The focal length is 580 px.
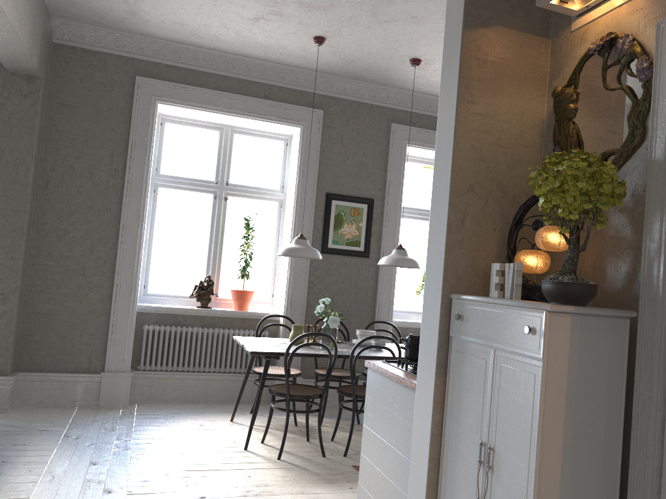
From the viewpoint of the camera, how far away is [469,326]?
2.29 meters

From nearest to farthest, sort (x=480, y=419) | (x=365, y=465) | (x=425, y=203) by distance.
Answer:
(x=480, y=419), (x=365, y=465), (x=425, y=203)

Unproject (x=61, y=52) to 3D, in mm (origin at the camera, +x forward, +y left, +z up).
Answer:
(5028, 2587, 1717)

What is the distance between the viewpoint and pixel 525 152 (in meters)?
2.60

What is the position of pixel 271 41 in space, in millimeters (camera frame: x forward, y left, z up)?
(4995, 749, 1802)

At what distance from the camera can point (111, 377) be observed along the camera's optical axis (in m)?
5.06

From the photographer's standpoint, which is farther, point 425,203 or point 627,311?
point 425,203

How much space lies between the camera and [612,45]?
2.27 m

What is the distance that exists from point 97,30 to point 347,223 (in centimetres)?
285

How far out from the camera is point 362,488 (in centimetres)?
321

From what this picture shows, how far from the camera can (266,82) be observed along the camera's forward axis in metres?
5.62

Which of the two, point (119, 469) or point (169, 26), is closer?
point (119, 469)

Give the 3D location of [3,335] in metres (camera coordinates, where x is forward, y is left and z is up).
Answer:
(4.67, 2.87, -0.70)

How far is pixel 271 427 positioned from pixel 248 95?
3.09 m

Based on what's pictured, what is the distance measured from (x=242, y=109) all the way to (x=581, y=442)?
178 inches

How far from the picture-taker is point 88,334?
5.06 metres

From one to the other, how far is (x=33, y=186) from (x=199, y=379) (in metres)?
2.26

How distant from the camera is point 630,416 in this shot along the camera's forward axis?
79.5 inches

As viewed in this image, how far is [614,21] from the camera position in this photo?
229cm

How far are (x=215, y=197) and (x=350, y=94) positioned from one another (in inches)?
67.8

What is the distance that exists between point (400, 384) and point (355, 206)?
3232 millimetres

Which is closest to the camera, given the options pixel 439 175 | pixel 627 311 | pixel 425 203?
pixel 627 311

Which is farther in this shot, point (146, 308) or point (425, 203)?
point (425, 203)
